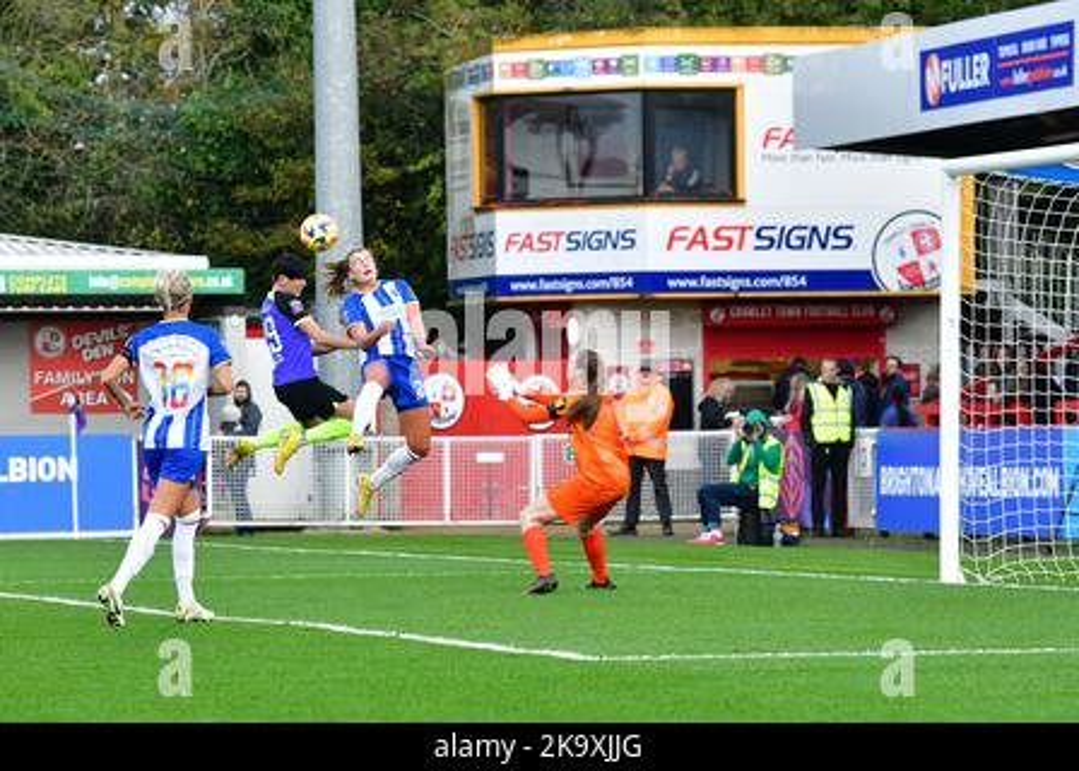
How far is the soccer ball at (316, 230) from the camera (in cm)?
2140.6
